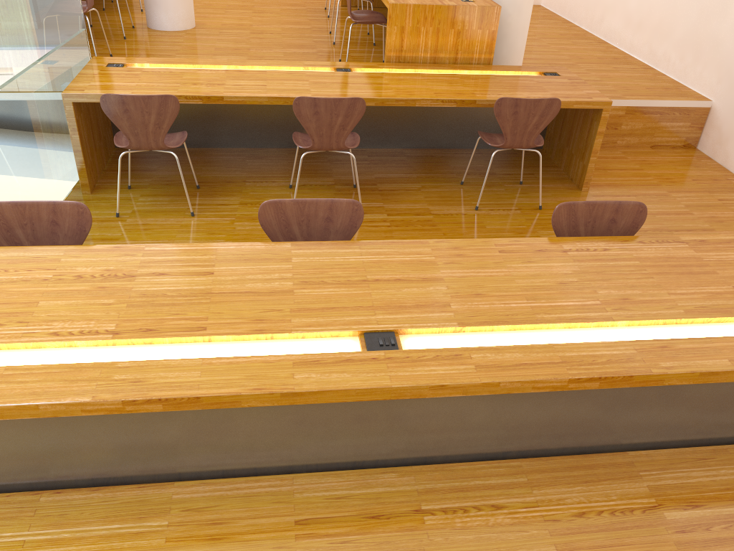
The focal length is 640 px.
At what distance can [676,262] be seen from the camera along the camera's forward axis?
7.47 ft

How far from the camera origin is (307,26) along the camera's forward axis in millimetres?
6149

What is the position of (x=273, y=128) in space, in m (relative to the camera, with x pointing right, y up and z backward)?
(-0.65, 1.03, -4.44)

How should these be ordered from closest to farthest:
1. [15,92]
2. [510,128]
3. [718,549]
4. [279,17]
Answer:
[718,549]
[15,92]
[510,128]
[279,17]

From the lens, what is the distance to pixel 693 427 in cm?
193

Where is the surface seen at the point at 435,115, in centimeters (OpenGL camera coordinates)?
(49, 114, -454)

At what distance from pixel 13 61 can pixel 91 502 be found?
3.37 m

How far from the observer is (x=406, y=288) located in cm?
205

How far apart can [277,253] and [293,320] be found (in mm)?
381

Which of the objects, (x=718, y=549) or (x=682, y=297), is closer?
(x=718, y=549)

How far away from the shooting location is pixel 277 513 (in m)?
1.68

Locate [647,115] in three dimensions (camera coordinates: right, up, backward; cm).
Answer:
(212, 121, -479)

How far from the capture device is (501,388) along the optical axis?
5.63 ft

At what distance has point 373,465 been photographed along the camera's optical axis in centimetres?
184

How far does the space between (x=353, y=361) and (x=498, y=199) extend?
256 cm

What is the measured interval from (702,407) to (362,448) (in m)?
1.02

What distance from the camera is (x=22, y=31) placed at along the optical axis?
391 centimetres

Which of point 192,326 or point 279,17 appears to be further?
point 279,17

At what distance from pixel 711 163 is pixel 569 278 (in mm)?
3314

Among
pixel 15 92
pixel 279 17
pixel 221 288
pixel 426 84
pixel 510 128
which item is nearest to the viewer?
pixel 221 288

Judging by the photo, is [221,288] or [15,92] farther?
[15,92]

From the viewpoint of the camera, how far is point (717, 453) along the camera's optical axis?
1.95 metres

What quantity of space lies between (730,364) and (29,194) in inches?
125
